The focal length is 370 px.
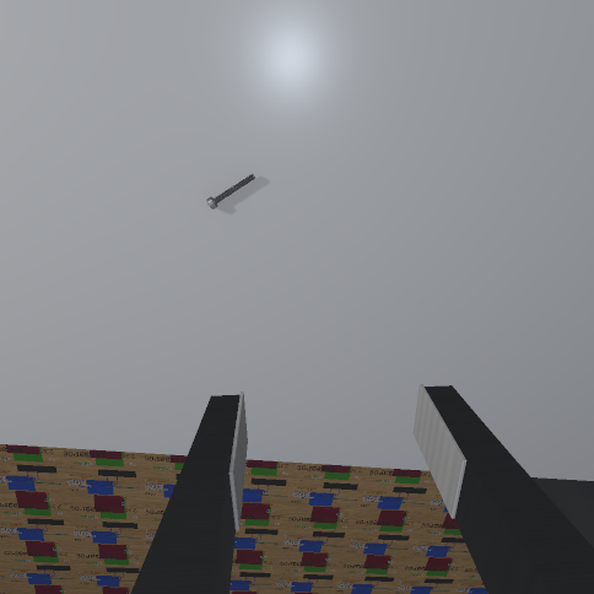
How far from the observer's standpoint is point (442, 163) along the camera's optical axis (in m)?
0.178

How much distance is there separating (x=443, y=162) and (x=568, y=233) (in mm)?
81

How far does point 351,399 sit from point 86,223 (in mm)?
178

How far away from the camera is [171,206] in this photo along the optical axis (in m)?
0.180

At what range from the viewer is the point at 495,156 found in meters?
0.178

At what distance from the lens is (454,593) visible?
158.3 cm

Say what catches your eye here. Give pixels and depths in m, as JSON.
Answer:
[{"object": "bolt", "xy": [228, 192], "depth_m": 0.175}]

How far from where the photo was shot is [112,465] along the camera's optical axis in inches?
47.55

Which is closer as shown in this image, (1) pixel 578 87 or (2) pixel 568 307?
(1) pixel 578 87

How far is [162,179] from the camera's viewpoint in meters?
0.175

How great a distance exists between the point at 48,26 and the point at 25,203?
0.254 ft

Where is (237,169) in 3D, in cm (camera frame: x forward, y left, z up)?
(17.5, 2.9, 6.1)

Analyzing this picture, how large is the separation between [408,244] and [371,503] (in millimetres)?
1384

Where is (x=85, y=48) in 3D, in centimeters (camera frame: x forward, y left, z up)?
(15.2, 8.9, 10.5)

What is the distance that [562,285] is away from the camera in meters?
0.209

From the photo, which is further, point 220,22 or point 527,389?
point 527,389

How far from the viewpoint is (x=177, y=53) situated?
154 mm

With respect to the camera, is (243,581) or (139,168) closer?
(139,168)
